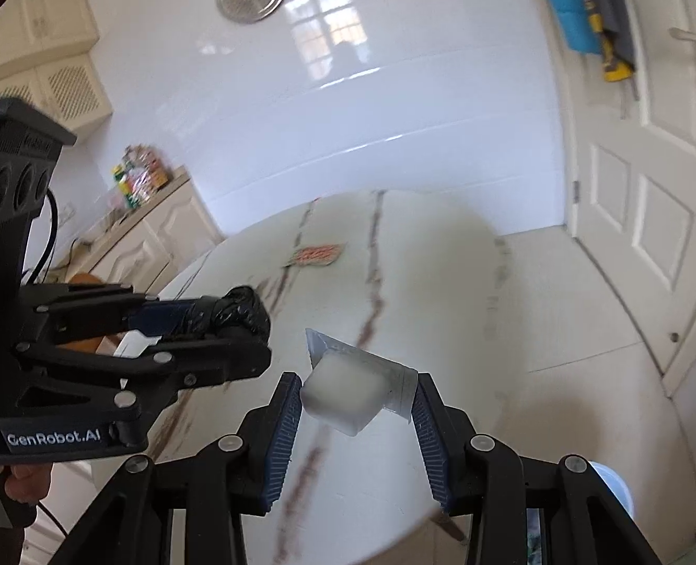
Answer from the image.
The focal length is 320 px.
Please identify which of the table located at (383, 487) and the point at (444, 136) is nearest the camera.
Of the table located at (383, 487) and the point at (444, 136), the camera is closer to the table located at (383, 487).
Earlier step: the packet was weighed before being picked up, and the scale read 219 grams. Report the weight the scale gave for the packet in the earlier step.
The scale read 219 grams.
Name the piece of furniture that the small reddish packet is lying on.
The marble-patterned table
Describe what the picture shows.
A black gripper holds a small white packet above a marble-patterned table in a white-tiled room with cabinets and a door, while another black gripper labelled GenRobot.AI is held at the left.
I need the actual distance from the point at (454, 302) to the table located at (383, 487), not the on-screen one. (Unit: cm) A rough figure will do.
Measured point to point, the point at (454, 302) and the table located at (383, 487) are 16 cm apart.
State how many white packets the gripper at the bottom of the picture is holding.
One packet
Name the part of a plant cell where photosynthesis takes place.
The chloroplast
